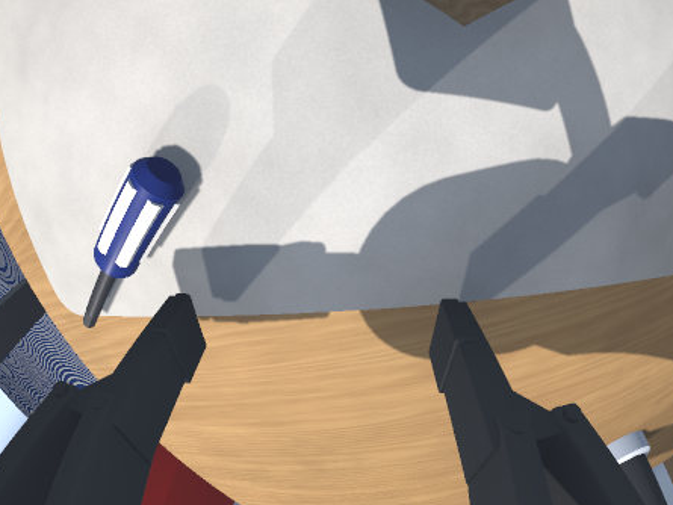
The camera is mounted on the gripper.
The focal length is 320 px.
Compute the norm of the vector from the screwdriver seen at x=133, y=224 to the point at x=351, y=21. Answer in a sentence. The actual distance between the screwdriver seen at x=133, y=224 and the point at x=351, y=21 is close to 7.7 cm.
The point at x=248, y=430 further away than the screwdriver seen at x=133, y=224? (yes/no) yes
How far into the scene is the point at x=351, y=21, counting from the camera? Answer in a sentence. The image puts the point at x=351, y=21 at a depth of 6.5 cm.
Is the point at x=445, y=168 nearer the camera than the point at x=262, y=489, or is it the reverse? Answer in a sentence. Comparing the point at x=445, y=168 and the point at x=262, y=489, the smaller distance from the camera belongs to the point at x=445, y=168.
